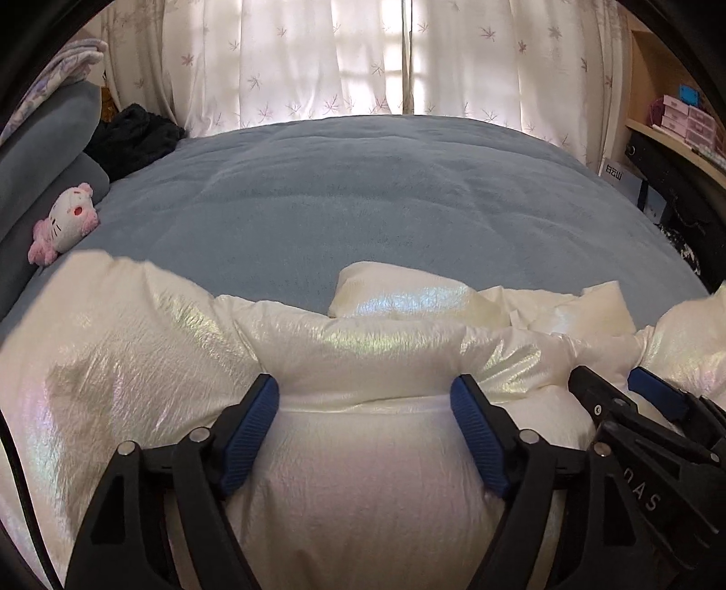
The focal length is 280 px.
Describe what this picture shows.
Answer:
A shiny, pearly cream puffy garment lies on a blue-grey bed in front of gripper fingers, with a plush toy on the left and patterned curtains behind.
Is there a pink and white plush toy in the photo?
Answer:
Yes, a pink and white plush toy is on the left side.
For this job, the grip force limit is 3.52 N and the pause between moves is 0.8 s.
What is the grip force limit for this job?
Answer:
3.52 N
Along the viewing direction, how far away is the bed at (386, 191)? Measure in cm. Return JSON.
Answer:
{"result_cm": 33.9}
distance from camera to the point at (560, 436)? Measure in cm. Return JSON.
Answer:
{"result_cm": 8.6}
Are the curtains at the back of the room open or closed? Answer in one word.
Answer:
Closed
